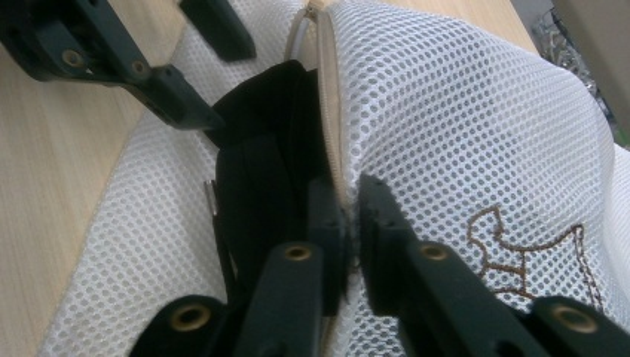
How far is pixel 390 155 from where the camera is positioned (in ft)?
0.382

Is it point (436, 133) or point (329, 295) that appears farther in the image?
point (436, 133)

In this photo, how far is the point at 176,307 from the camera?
2.25 inches

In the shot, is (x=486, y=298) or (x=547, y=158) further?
(x=547, y=158)

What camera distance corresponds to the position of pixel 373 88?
4.15 inches

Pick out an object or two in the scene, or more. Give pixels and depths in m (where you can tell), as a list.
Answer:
- black garment (256, 174): 0.165 m
- mesh (462, 125)

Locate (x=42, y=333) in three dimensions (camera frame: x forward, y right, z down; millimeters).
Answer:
(134, -114, 65)

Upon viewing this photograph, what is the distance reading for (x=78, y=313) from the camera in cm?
14.0

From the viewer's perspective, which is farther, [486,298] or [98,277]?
[98,277]

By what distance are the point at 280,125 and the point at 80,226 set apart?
10.6 centimetres

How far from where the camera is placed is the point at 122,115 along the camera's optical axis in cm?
17.0

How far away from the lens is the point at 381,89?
0.349 ft

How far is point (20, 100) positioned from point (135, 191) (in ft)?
0.219

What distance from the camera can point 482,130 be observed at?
14.6cm

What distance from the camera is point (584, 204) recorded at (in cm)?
16.5

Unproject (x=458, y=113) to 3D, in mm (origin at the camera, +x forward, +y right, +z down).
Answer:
(138, 62, -28)

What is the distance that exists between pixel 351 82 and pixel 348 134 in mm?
20

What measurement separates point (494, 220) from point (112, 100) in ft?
0.649
